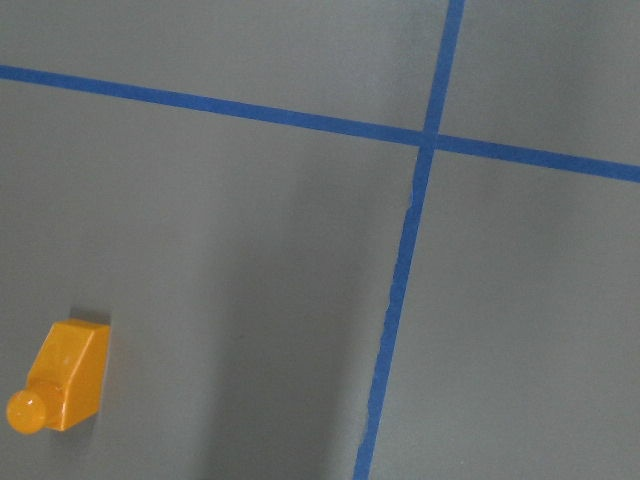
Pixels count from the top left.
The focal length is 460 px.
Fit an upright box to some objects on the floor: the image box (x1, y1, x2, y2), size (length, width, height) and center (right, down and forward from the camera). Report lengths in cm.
1. orange plastic block: [6, 319, 110, 434], [6.4, 3.3, 5.6], [-17.0, 8.7, 30.5] cm

